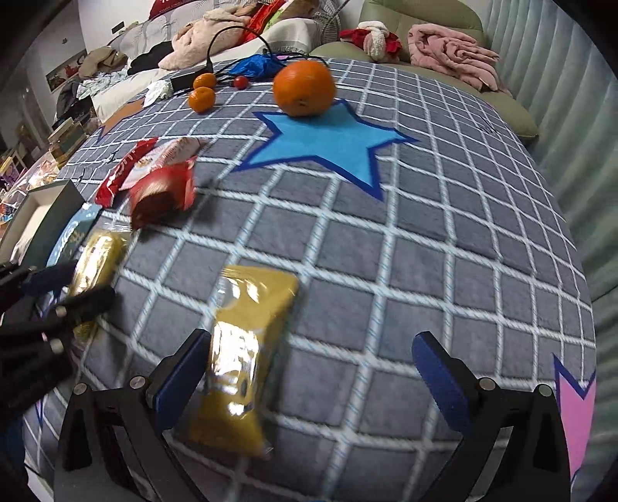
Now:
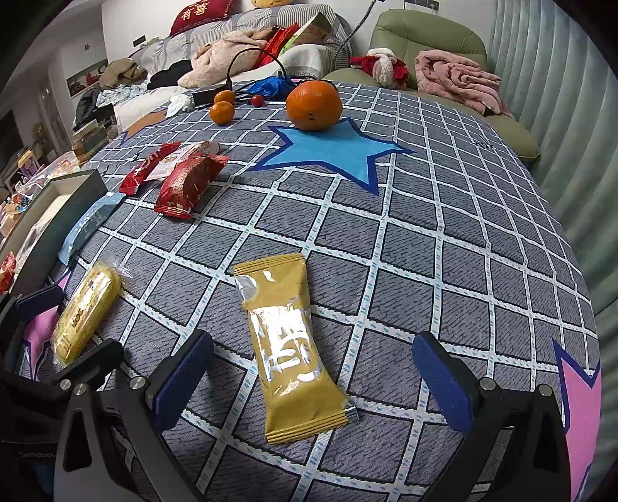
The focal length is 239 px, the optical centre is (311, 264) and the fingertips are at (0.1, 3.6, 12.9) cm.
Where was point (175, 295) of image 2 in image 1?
[168, 335]
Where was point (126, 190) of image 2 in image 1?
[101, 201]
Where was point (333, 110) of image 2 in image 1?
[326, 93]
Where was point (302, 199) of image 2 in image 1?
[296, 209]
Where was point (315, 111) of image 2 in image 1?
[306, 96]
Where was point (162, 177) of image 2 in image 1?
[137, 185]
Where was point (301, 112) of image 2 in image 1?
[291, 98]
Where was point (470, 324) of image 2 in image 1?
[478, 350]
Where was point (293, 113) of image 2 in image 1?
[281, 99]
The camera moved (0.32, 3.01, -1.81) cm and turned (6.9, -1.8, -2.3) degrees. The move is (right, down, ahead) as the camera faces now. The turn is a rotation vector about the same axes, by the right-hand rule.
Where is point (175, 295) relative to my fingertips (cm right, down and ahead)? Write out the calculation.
Match in image 1: (168, 335)
Lens distortion: too large to triangulate
Estimated depth ~ 12.5 cm
Right of the camera ~ -8.1 cm
Down from the camera ~ 1.9 cm
Offset = (right, down, depth) - fingertips = (-8.1, 1.9, 12.5) - (0.1, 3.6, 12.9) = (-8.2, -1.7, -0.4) cm
Would the fingertips close on that exact spot? no
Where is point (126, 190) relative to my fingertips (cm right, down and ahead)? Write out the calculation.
Match in image 1: (101, 201)
Lens distortion: large, but it mostly cancels out here
Without the rotation = (101, 201) rotated by (-6.9, 1.8, 2.3) degrees = (121, 224)
Parallax in y = 224 - 190 = 34 px
Pixels from centre = 224 - 264 = -40 px
Depth = (focal length * move down - pixels from centre * move ahead) / parallax = (239 * 3.01 - (-40) * (-1.81)) / 34 = (719.39 - 72.4) / 34 = 646.99 / 34 = 19.0 cm
Right of the camera ~ -20.0 cm
Down from the camera ~ -7.9 cm
Offset = (right, down, depth) - fingertips = (-20.0, -7.9, 19.0) - (0.1, 3.6, 12.9) = (-20.1, -11.5, 6.1) cm
Would the fingertips close on that exact spot? no
